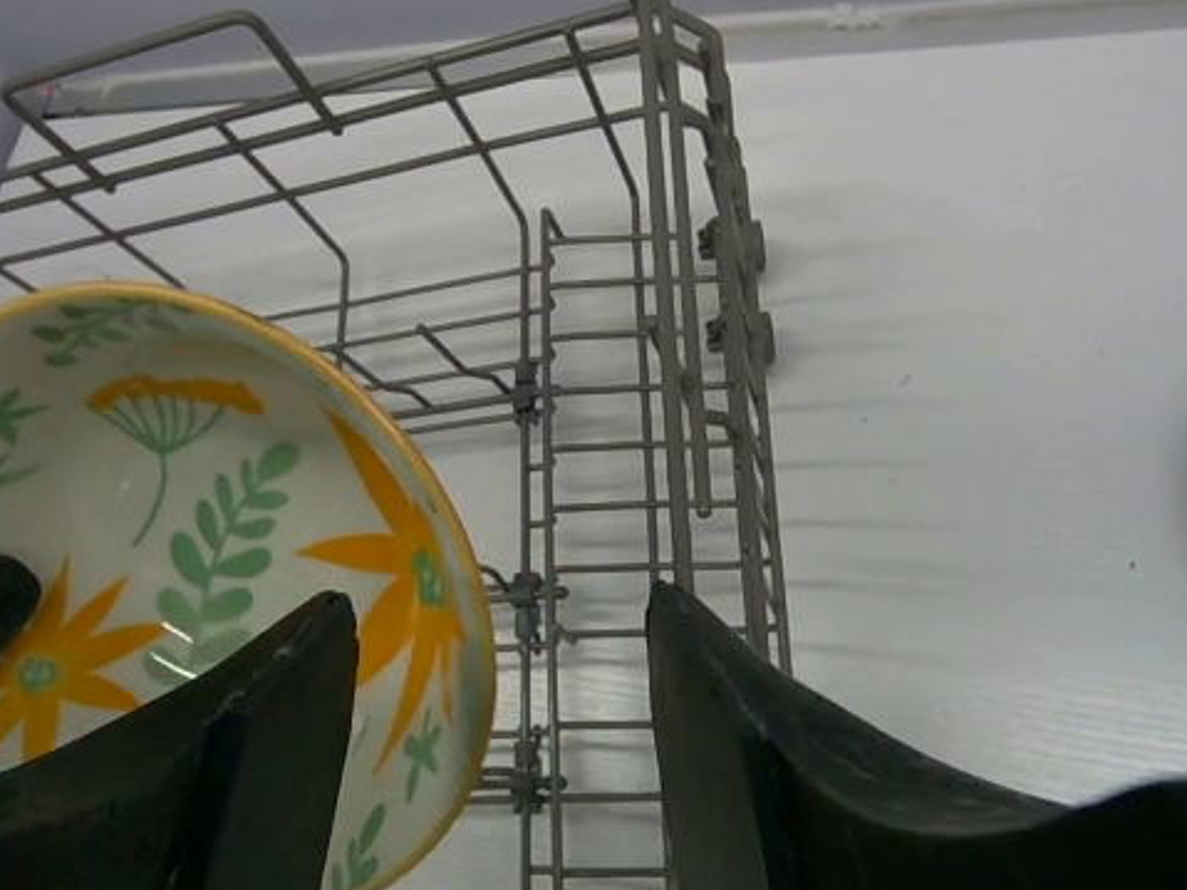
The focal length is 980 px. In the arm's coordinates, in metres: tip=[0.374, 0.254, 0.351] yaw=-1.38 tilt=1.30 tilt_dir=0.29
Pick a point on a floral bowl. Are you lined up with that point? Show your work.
Floral bowl: pixel (187, 472)
Spot straight below the gripper: (766, 796)
Error right in the picture ≈ -0.078 m
Error up in the picture ≈ 0.041 m
Picture right, in the arm's axes = (cos(yaw), sin(yaw)) = (cos(-1.38), sin(-1.38)) = (0.190, -0.982)
Picture up, in the arm's axes = (-sin(yaw), cos(yaw)) = (0.982, 0.190)
Move = error right * picture right + error up * picture up = -0.078 * (0.190, -0.982) + 0.041 * (0.982, 0.190) = (0.025, 0.084) m
Target = tip + move = (0.374, 0.254) + (0.025, 0.084) = (0.399, 0.338) m
Length of the move = sqrt(0.025^2 + 0.084^2) = 0.088 m
Lined up (within 0.02 m)? 0.088 >= 0.02, so no
